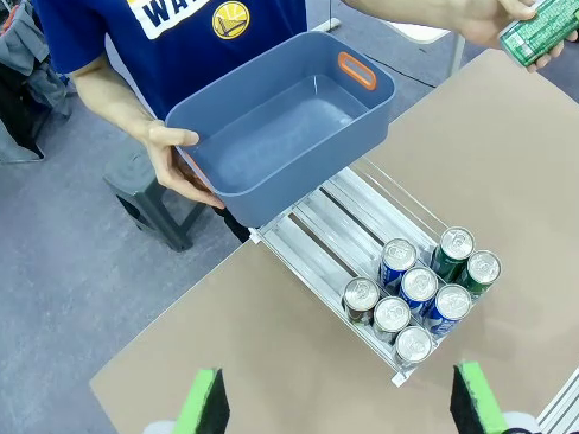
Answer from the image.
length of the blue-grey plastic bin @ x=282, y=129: 30 cm
